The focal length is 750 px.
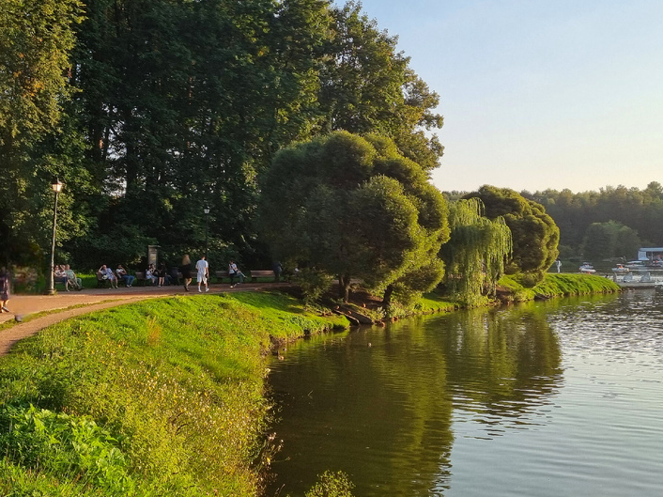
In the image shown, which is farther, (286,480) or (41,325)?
(41,325)

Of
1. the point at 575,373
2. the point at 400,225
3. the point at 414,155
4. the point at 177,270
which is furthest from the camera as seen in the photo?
the point at 414,155

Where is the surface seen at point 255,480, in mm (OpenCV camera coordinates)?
(-1168, 3570, 12047)

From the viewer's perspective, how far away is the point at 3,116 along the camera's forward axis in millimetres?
33228

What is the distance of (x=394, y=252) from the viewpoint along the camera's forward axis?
3332 centimetres

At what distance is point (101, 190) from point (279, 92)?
12.4 meters

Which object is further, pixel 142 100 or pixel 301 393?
pixel 142 100

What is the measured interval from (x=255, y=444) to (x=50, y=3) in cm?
2750

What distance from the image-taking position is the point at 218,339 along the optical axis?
23056 mm

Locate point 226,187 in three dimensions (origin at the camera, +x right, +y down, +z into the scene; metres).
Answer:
(-6.32, -3.72, 45.45)

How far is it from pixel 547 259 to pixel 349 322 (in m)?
28.9

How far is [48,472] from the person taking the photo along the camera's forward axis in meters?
8.09

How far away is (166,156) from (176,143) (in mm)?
1030

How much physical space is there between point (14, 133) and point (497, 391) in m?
24.6

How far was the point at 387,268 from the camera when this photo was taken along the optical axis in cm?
3367

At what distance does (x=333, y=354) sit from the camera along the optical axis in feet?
87.7

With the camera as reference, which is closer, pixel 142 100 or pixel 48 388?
pixel 48 388

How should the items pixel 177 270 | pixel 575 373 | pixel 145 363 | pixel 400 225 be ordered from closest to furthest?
pixel 145 363, pixel 575 373, pixel 400 225, pixel 177 270

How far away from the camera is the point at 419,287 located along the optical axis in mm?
38093

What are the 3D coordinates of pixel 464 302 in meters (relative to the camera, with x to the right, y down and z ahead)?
(8.54, 3.38, 48.77)

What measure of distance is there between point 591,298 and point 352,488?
5501 centimetres

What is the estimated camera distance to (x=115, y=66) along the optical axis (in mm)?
44324

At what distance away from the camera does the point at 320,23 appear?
165 feet
